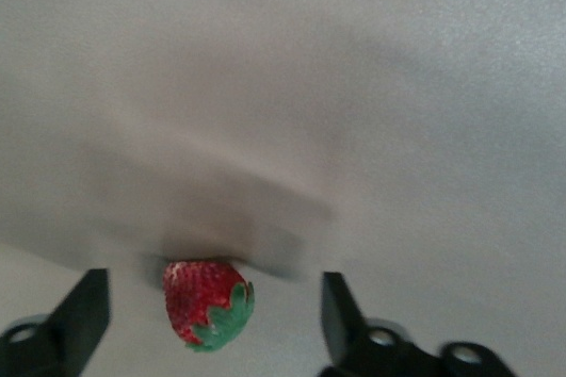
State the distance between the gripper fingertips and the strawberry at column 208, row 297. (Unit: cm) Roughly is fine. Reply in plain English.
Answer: The separation between the fingertips and the strawberry at column 208, row 297 measures 2 cm.
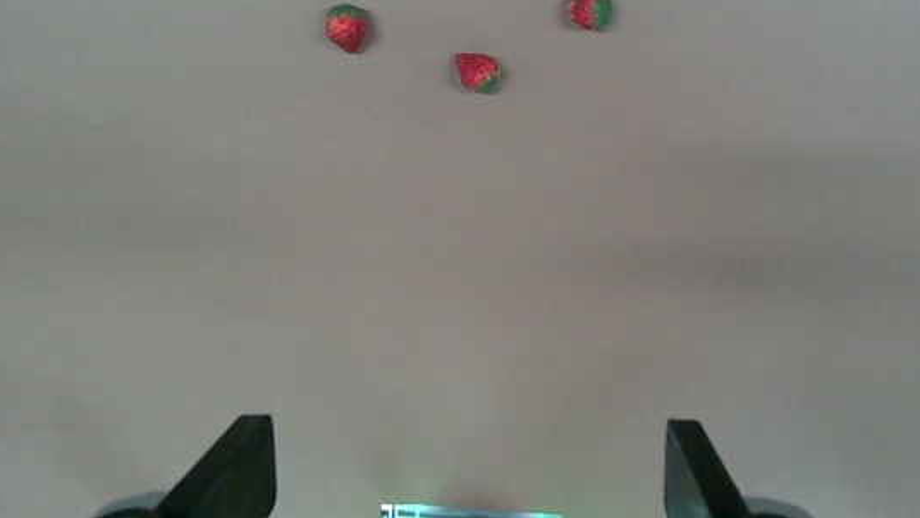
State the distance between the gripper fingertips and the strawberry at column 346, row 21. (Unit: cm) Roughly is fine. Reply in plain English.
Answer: The separation between the fingertips and the strawberry at column 346, row 21 measures 43 cm.
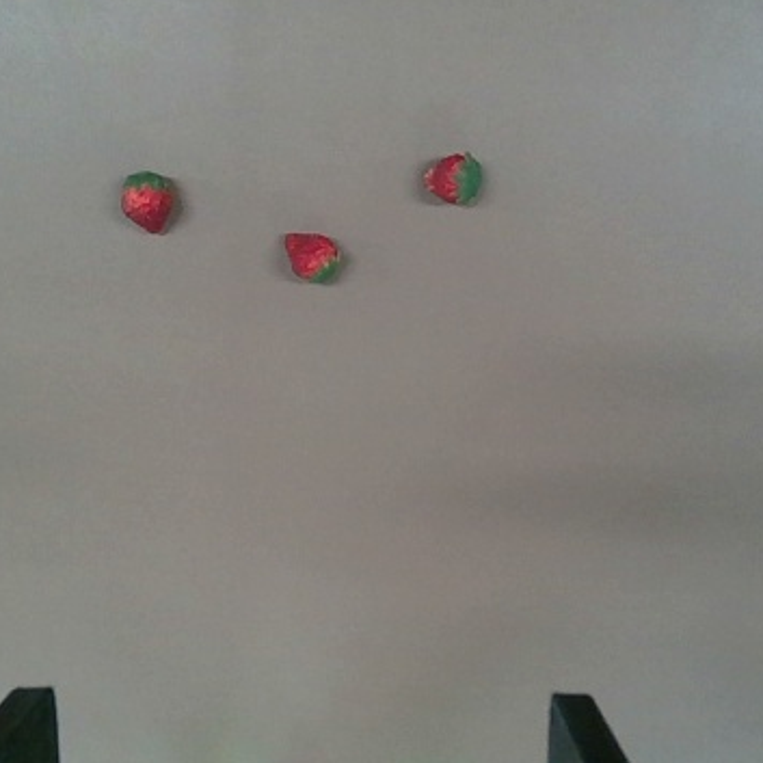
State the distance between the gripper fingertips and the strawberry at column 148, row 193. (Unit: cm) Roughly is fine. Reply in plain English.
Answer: The separation between the fingertips and the strawberry at column 148, row 193 measures 43 cm.
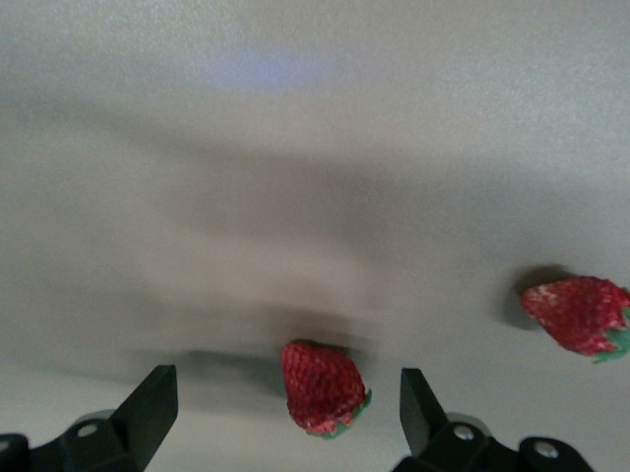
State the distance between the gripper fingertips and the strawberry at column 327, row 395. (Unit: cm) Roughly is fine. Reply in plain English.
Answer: The separation between the fingertips and the strawberry at column 327, row 395 measures 3 cm.
